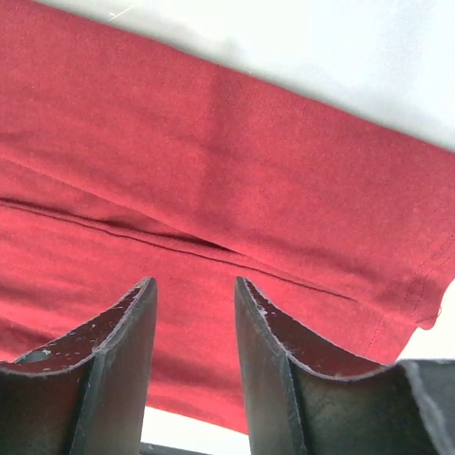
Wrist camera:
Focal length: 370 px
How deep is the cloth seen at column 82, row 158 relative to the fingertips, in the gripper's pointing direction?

85mm.

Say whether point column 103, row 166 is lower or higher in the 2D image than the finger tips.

Higher.

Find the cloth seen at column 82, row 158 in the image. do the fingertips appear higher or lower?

Lower.

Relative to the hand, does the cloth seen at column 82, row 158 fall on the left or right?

Left.

